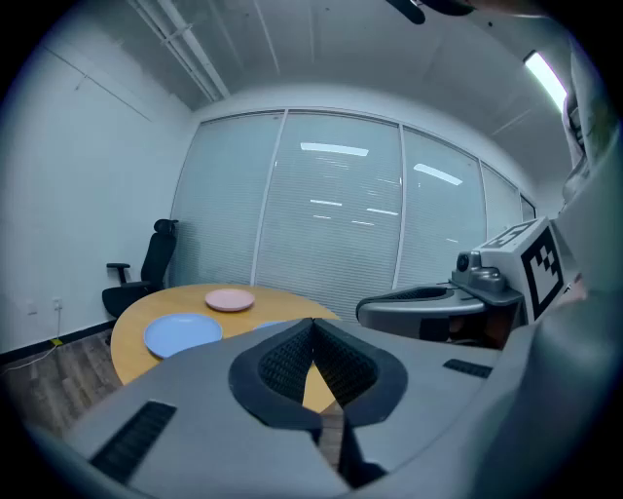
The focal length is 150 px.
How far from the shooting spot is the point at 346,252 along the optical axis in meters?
1.159

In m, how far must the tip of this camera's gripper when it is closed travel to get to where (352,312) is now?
1.176

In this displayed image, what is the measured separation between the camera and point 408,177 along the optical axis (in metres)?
1.158

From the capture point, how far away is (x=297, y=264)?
3.850 feet

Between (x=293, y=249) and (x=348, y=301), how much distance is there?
2.027ft

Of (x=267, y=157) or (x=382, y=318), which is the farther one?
(x=267, y=157)

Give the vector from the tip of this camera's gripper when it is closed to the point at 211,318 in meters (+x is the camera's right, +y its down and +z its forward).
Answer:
(-0.443, 0.250, 0.411)

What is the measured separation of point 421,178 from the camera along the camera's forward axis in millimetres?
1152

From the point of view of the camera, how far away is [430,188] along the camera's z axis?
1.145 meters

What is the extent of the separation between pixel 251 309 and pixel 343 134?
161.7 cm

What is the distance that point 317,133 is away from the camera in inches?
47.99

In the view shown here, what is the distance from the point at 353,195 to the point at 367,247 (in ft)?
1.469

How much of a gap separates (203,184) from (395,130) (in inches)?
82.22

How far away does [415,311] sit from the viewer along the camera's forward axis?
0.094 m

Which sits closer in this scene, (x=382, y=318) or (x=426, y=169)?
(x=382, y=318)

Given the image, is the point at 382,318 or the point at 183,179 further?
the point at 183,179

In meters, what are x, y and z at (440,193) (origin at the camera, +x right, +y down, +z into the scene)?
(1.253, -0.534, 1.139)

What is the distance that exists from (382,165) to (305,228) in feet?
3.020

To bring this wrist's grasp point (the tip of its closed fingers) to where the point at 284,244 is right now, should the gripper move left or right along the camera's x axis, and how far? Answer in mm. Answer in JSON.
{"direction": "left", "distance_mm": 243}

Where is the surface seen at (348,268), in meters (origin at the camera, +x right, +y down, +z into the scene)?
(0.284, 0.169, 1.152)

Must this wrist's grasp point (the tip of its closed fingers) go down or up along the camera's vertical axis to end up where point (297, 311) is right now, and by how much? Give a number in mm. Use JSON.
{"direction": "down", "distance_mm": 299}

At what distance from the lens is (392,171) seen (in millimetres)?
1171

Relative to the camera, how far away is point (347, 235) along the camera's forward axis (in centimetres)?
116.5

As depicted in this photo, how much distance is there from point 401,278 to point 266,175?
58.81 inches

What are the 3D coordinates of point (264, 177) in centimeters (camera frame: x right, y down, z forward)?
(-44.5, -63.0, 122.1)
